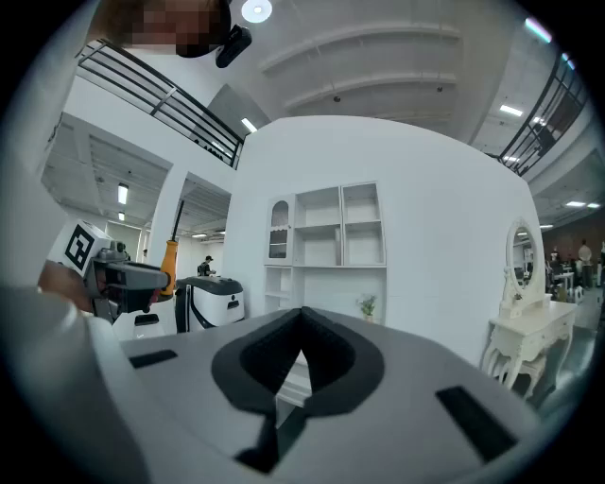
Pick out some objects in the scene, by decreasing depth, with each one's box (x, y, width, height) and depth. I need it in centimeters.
- white shelf cabinet: [265, 182, 122, 142]; 126.5 cm
- white and black machine: [175, 277, 70, 56]; 106.8 cm
- potted green plant: [357, 295, 20, 27]; 95.2 cm

